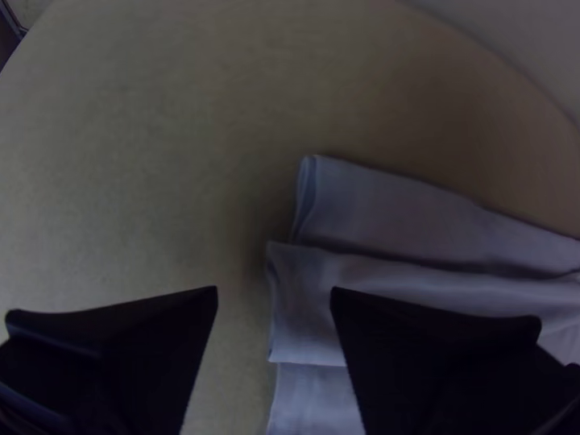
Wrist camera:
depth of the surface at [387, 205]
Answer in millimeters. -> 152 millimeters
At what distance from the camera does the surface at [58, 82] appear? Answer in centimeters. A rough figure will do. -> 14 centimeters
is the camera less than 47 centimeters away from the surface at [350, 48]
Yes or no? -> yes
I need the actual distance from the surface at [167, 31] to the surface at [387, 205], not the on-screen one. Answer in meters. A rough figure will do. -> 0.21 meters
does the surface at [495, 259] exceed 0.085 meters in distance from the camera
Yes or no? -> yes
